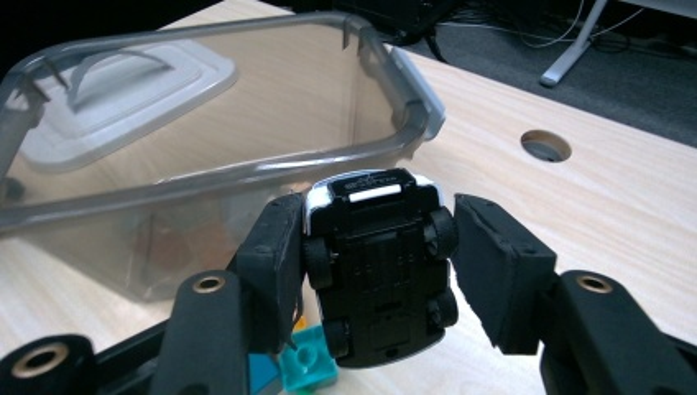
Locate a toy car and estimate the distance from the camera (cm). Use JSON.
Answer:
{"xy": [378, 272], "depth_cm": 9.4}

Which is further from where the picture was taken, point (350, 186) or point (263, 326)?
point (350, 186)

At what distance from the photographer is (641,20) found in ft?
5.595

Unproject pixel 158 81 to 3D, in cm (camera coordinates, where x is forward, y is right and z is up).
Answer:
(27.1, -14.4, 8.8)

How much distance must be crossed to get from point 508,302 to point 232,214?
0.152 metres

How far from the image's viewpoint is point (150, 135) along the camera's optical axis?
30.1 cm

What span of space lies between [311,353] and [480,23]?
2099 millimetres

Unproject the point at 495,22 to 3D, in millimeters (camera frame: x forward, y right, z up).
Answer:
(1893, 788, 932)

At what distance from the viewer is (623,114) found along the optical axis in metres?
1.413

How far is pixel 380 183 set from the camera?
0.095m

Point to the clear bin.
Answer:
(249, 175)

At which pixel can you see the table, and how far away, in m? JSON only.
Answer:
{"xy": [625, 204], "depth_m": 0.318}

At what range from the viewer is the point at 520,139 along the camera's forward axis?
1.231 ft

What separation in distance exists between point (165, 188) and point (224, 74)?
0.514ft

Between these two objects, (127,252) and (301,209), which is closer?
(301,209)

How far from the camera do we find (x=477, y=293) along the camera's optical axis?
84 millimetres

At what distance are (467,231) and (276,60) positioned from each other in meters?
0.242

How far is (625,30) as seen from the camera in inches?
68.90

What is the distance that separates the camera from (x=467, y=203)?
0.093m

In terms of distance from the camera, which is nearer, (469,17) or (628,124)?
(628,124)
